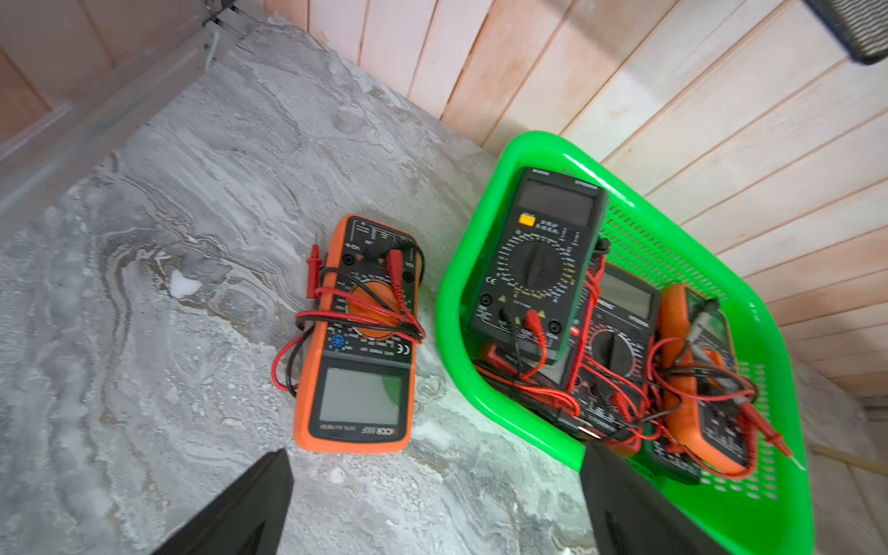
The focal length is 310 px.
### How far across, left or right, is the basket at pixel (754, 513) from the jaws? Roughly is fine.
28 cm to the right to line up with the basket at pixel (754, 513).

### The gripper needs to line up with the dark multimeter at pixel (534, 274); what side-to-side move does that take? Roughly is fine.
Roughly 8 cm to the right for the dark multimeter at pixel (534, 274).

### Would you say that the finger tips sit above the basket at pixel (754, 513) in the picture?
Yes.

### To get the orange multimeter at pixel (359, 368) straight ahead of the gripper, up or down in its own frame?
In the gripper's frame, pointing straight at the orange multimeter at pixel (359, 368) requires the gripper to move down.

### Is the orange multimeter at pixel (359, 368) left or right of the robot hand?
Left, no doubt.

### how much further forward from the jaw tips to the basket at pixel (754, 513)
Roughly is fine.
Around 10 cm forward.

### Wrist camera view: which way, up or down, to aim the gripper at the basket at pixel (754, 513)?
Looks like down.

